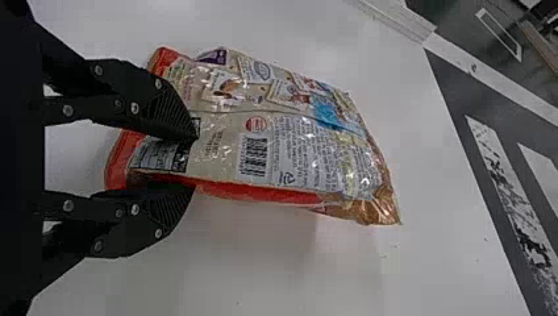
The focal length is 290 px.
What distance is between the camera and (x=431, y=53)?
2.909 metres

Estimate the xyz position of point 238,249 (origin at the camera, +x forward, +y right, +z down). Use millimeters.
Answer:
(218, -34, 71)

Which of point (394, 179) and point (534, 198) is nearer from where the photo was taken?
point (394, 179)

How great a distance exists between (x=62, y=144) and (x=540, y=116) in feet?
15.619

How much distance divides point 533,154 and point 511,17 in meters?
5.890

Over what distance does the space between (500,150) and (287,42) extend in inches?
109.41

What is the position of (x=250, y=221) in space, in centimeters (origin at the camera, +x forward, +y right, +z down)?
(23.3, -2.7, 5.3)

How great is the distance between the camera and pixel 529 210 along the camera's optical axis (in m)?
2.142

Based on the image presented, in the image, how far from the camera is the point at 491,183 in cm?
207.5

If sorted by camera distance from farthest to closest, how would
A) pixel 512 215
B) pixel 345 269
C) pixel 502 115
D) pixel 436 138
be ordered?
1. pixel 502 115
2. pixel 512 215
3. pixel 436 138
4. pixel 345 269

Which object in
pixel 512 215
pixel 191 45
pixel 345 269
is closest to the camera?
pixel 345 269

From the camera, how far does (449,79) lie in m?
2.760

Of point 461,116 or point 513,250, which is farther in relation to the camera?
point 461,116

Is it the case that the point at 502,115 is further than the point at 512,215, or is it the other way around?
the point at 502,115

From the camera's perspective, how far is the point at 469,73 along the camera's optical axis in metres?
3.158

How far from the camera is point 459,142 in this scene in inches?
18.58

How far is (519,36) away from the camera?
5.852 meters

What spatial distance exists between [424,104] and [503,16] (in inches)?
316.03

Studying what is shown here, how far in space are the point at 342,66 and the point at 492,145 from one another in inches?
103.66

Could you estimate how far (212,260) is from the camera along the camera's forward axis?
0.205m

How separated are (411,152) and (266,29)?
0.260m

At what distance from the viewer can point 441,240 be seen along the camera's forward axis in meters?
0.329

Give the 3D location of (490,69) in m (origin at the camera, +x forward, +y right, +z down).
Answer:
(3.636, 2.654, -1.126)
